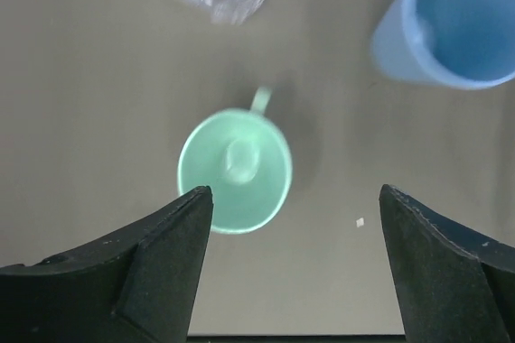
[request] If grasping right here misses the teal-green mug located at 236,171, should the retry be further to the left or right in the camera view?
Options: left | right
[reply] left
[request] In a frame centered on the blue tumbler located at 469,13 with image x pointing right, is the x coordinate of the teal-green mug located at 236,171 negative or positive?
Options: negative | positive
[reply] negative
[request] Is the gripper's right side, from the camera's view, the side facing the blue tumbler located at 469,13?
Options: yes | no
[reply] yes
